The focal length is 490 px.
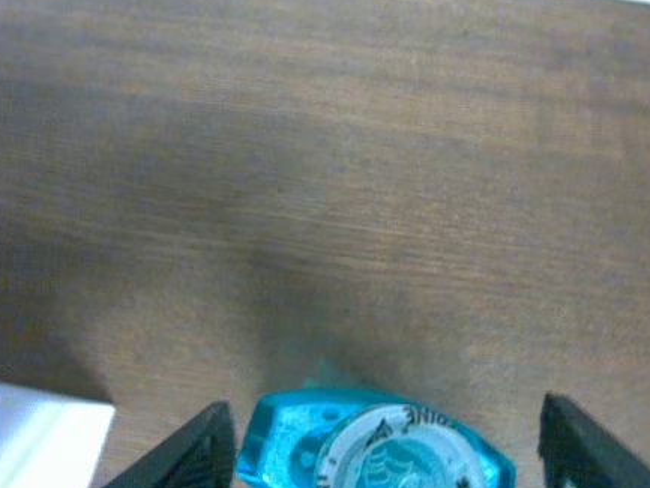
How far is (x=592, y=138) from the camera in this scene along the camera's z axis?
1.041 feet

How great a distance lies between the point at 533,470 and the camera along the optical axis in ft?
0.803

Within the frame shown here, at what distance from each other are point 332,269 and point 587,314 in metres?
0.153

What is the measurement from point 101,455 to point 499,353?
0.703 feet

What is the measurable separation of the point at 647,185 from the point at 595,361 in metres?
0.128

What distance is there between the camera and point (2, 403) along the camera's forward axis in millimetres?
173

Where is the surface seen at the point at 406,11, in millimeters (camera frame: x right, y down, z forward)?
(60, -172, 356)

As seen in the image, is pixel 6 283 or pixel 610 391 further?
pixel 6 283

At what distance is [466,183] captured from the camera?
0.305 meters

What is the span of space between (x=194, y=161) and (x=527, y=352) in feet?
0.754

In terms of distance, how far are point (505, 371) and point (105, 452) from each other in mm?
212

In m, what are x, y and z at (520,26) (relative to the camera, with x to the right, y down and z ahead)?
(0.146, -0.163, 0.352)

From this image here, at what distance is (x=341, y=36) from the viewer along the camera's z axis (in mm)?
347

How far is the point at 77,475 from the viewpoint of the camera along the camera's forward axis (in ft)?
0.755

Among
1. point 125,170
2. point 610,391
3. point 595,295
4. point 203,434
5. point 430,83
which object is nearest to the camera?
point 203,434

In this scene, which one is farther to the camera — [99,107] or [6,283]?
[99,107]

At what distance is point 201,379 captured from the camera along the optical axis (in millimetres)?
264

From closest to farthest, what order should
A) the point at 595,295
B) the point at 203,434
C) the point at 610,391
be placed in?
the point at 203,434 → the point at 610,391 → the point at 595,295

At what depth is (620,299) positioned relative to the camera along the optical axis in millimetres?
277

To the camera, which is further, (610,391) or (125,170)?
(125,170)

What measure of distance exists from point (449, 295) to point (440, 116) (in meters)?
0.124

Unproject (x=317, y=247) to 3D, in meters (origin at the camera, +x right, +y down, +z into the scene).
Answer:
(-0.004, 0.002, 0.290)

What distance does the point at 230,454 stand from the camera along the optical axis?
0.095 metres
